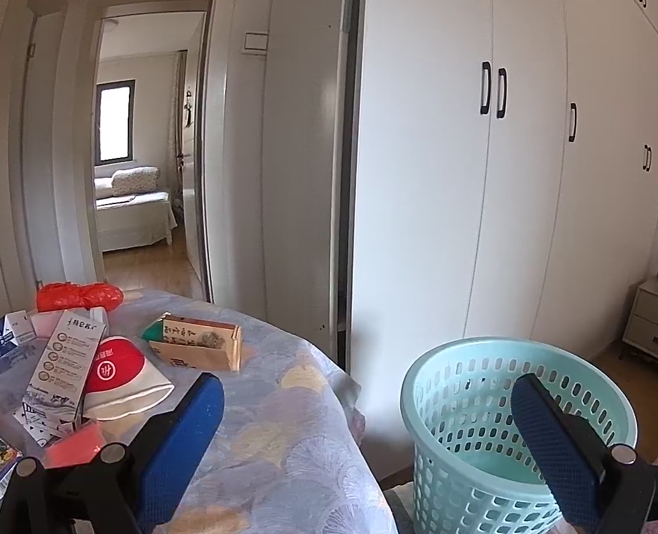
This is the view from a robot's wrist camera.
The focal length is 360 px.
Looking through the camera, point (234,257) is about 116.0 cm away.
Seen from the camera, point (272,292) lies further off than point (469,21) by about 57.5 cm.
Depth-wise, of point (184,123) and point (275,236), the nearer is point (275,236).
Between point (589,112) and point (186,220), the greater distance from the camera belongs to point (186,220).
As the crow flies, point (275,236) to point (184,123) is 224.7 cm.
